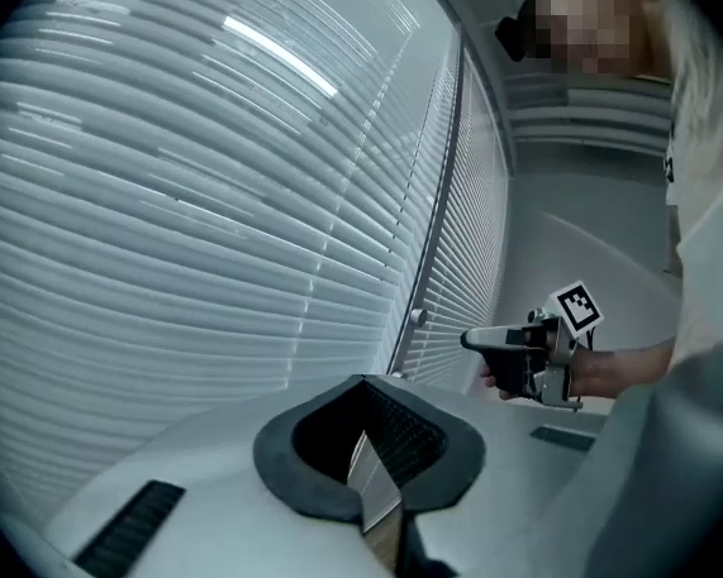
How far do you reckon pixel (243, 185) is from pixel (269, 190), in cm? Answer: 2.4
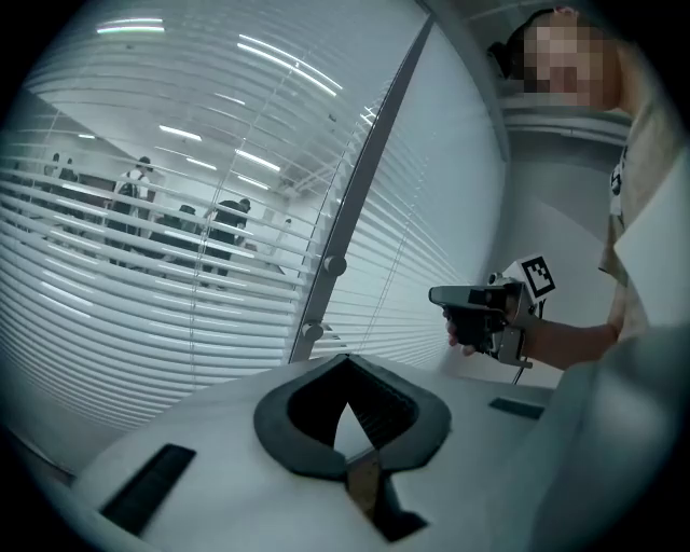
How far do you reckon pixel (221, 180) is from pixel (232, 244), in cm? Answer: 7.8
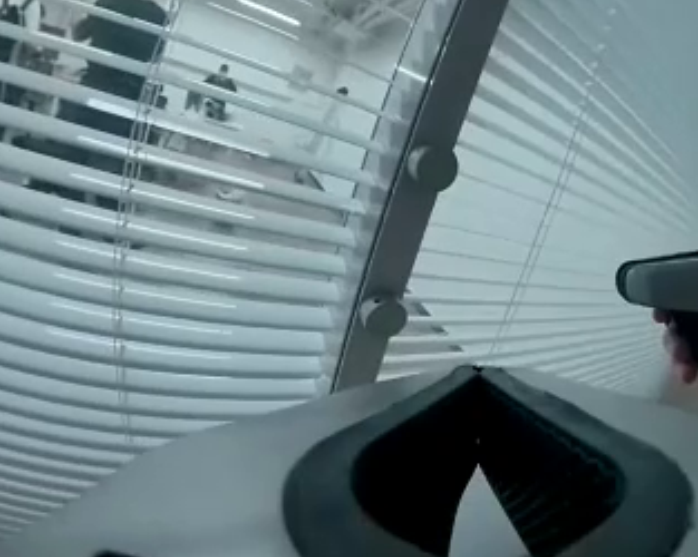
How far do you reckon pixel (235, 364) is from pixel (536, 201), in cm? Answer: 29.5
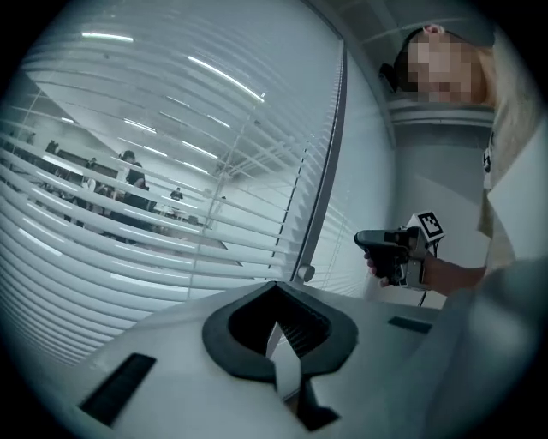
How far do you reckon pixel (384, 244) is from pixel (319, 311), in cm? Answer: 22.8
